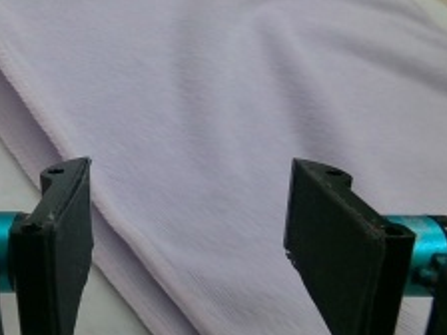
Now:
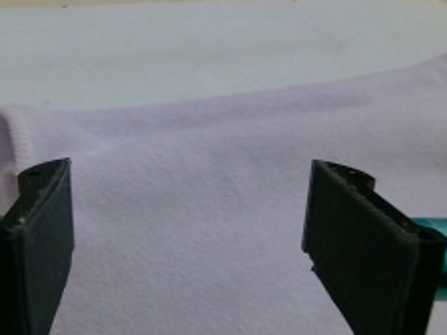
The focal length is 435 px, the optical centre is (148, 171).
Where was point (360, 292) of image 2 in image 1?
on the gripper
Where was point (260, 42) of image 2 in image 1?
out of view
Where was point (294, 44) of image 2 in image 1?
out of view
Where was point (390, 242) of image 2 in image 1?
on the gripper
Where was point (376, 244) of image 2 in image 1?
on the gripper
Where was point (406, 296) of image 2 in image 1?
on the gripper
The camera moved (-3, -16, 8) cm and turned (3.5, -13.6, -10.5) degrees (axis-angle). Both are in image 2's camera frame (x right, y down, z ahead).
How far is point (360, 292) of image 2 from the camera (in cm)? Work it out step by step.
Same point in image 1: it moves with the camera, so can't triangulate
Depth by eye: about 8.1 cm
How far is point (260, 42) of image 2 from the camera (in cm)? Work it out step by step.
Same point in image 1: out of view, so can't triangulate
Depth by eye: about 31.5 cm
